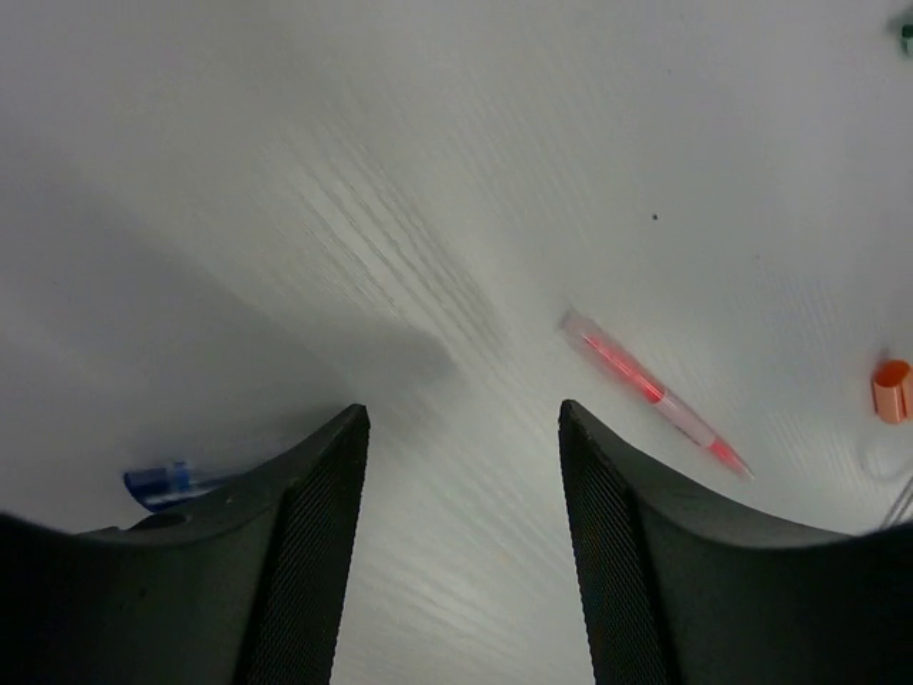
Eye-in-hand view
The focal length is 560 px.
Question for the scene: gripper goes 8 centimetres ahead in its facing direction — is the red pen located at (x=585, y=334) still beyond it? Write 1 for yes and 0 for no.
0
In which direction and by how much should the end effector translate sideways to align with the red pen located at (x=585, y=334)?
right by 0.043 metres
